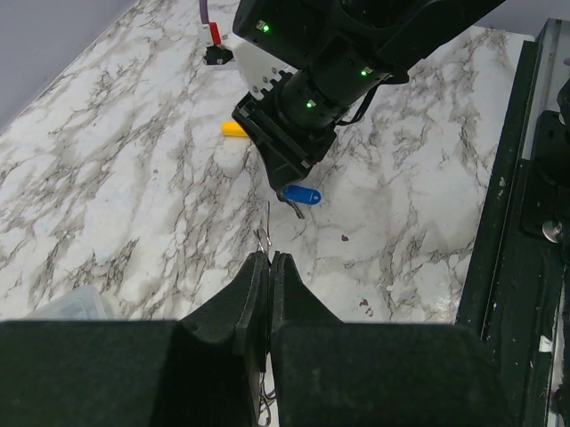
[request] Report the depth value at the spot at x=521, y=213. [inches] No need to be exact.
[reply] 16 in
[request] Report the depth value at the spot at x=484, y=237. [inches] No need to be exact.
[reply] 16 in
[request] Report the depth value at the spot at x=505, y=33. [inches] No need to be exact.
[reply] 22 in
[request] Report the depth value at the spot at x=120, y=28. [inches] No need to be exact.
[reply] 26 in
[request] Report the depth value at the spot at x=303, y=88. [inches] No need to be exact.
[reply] 12 in
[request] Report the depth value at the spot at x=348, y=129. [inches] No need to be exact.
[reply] 19 in
